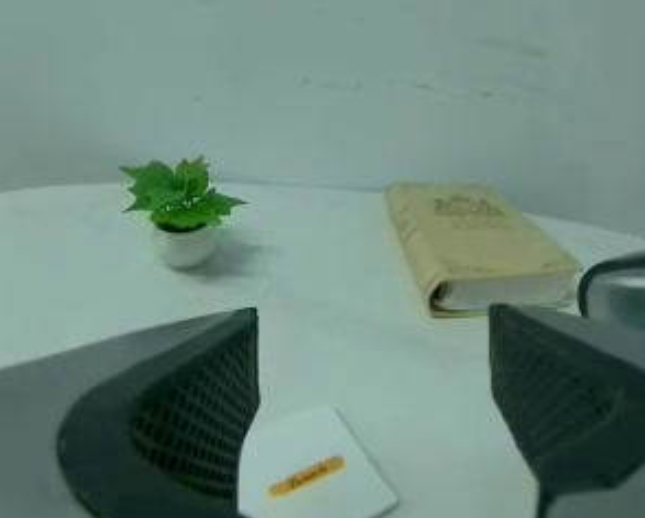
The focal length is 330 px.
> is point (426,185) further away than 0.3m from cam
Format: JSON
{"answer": true}
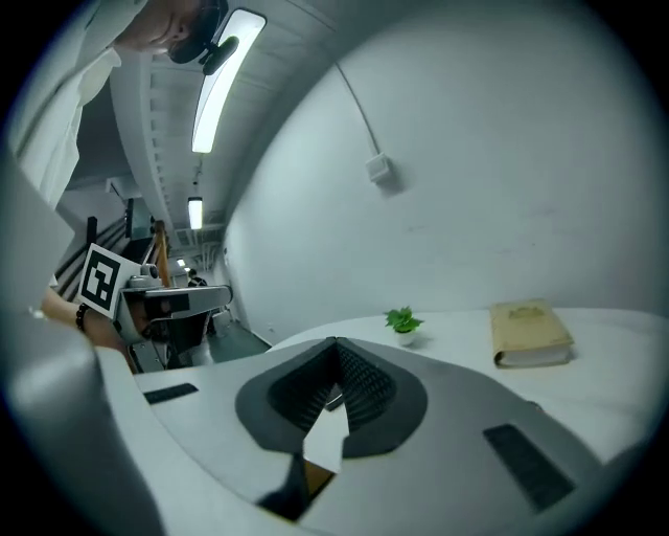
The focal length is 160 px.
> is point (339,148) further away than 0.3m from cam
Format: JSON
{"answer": true}
